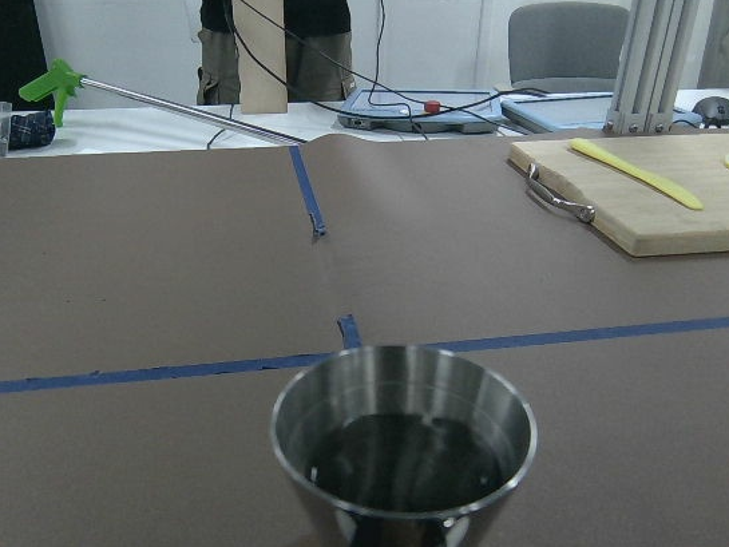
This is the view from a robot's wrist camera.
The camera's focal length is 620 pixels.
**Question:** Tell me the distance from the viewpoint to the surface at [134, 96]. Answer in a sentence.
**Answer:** From the lens, the surface at [134, 96] is about 1054 mm away.

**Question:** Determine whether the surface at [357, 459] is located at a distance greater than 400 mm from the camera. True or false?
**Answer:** False.

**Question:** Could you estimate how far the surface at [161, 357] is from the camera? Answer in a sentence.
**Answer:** The estimated depth of the surface at [161, 357] from the camera is 329 mm.

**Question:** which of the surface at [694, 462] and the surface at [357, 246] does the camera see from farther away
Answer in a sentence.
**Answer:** Looking at the surface at [694, 462] and the surface at [357, 246], the one further back is the surface at [357, 246].

